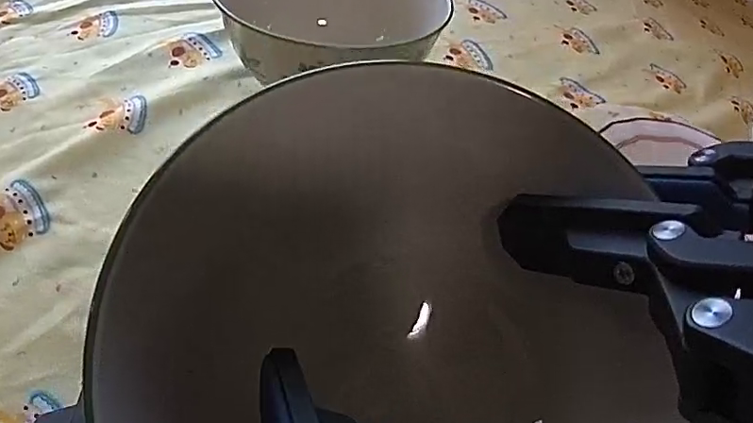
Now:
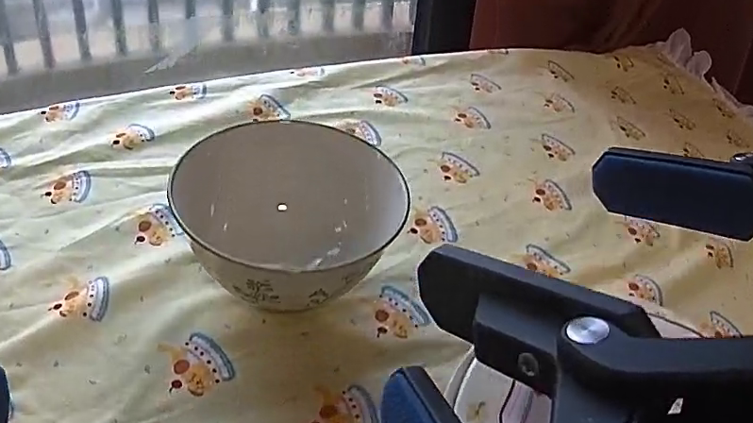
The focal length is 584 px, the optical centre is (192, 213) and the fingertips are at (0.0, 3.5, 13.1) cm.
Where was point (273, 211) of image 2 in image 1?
[313, 25]
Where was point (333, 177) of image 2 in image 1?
out of view
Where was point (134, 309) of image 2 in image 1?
[173, 121]
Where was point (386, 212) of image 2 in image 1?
[430, 14]
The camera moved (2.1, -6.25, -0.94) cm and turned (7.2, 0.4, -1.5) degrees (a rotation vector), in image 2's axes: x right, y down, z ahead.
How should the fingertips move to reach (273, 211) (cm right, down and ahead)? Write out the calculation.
Same point in image 1: (313, 25)
Lens distortion: too large to triangulate
Estimated depth: about 32.4 cm
Right of the camera = (x - centre x) * depth / focal length = (273 - 192) * 32.4 / 584 = 4.5 cm
Down from the camera = (y - centre y) * depth / focal length = (211 - 213) * 32.4 / 584 = -0.1 cm
From the fingertips = (right, down, depth) - fingertips = (4.5, -0.1, 32.4) - (0.0, 3.5, 13.1) = (4.5, -3.6, 19.3) cm
Would the fingertips close on that exact spot? no
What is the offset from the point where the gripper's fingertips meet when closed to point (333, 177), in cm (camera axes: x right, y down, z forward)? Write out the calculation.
Same point in image 1: out of view, so can't triangulate
Estimated depth: about 32.1 cm
Right of the camera: about 7.9 cm
Down from the camera: about -2.0 cm
From the fingertips = (right, down, depth) - fingertips = (7.9, -2.0, 32.1) - (0.0, 3.5, 13.1) = (7.9, -5.5, 19.0) cm
Would the fingertips close on that exact spot? no
